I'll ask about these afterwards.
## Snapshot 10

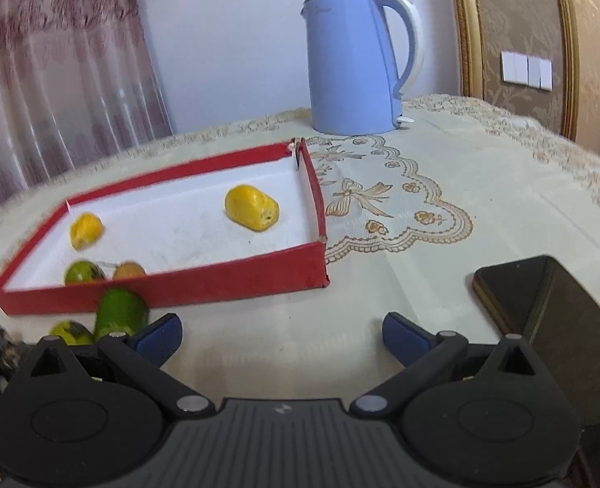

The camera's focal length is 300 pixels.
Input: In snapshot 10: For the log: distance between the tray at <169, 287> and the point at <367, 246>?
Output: 5.4 inches.
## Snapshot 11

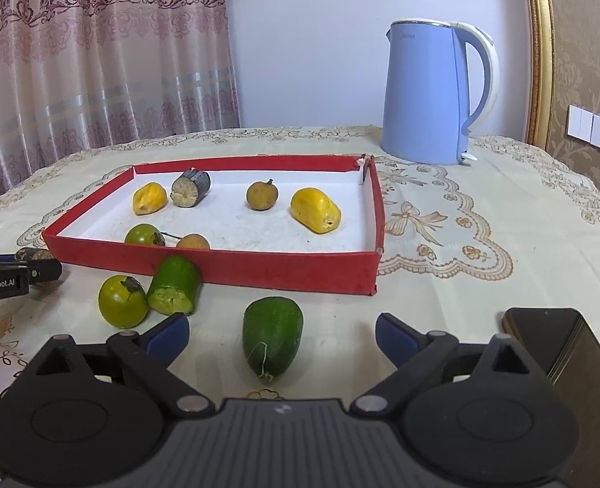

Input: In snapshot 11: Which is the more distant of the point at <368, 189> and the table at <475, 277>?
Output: The point at <368, 189>.
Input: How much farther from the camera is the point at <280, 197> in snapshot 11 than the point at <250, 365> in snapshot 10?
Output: 7.1 inches.
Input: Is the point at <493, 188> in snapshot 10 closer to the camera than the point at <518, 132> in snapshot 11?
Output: Yes.
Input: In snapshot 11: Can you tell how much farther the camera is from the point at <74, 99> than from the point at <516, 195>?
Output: 16.1 inches.
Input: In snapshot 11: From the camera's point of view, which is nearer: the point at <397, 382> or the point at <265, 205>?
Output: The point at <397, 382>.
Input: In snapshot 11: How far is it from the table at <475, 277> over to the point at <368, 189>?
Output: 5.5 inches.
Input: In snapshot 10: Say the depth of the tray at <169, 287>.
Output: 6.8 inches.
